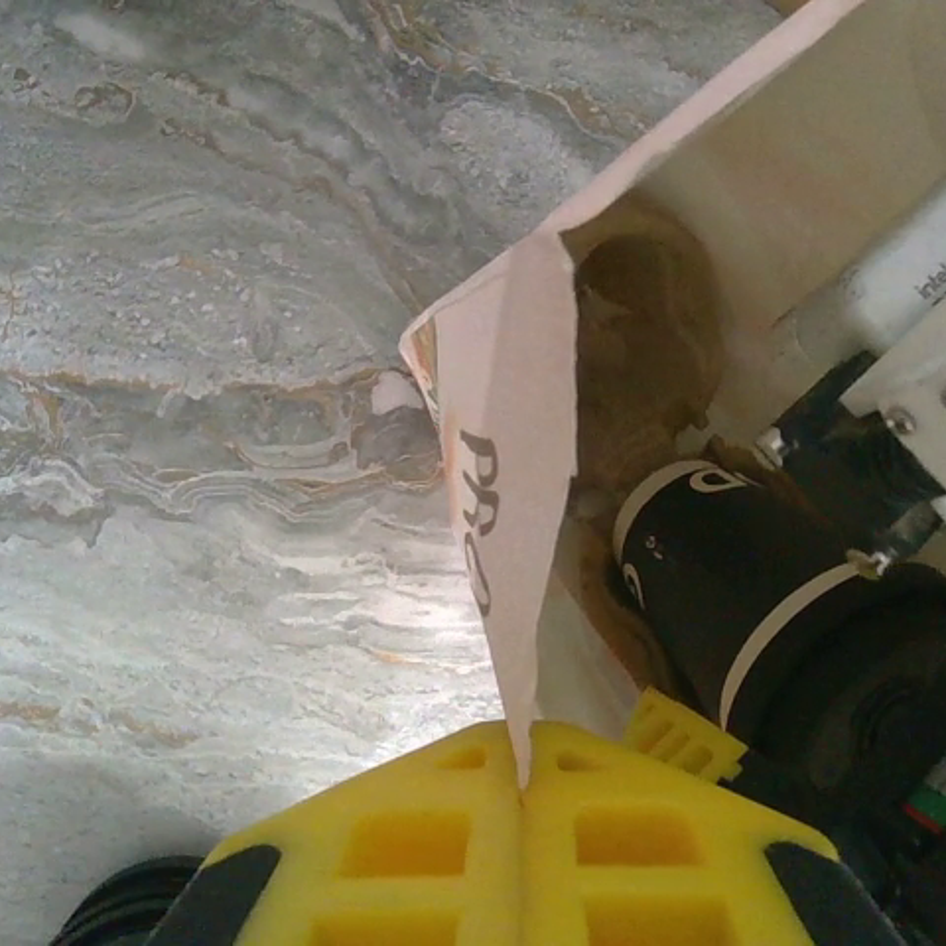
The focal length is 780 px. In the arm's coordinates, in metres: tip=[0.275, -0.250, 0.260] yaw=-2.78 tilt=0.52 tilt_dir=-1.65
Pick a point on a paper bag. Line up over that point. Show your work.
Paper bag: at (517, 535)
Where the gripper would land: (382, 566)
Offset right in the image ≈ -0.003 m
Offset up in the image ≈ 0.029 m
Image right, in the arm's axes = (cos(yaw), sin(yaw)) = (cos(-2.78), sin(-2.78)) = (-0.935, -0.354)
Image up, in the arm's axes = (-sin(yaw), cos(yaw)) = (0.354, -0.935)
Move = offset right * image right + offset up * image up = -0.003 * (-0.935, -0.354) + 0.029 * (0.354, -0.935) = (0.013, -0.026) m
Goal = tip + move = (0.275, -0.250) + (0.013, -0.026) = (0.288, -0.276) m
Distance to move = sqrt(0.013^2 + (-0.026)^2) = 0.029 m
Lined up already (within 0.02 m)? 0.029 >= 0.02, so no
